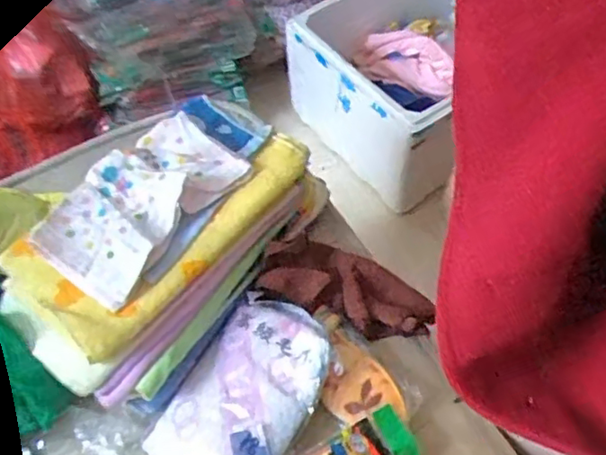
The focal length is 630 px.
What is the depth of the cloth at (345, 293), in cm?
73.4
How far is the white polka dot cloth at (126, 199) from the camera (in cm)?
68.2
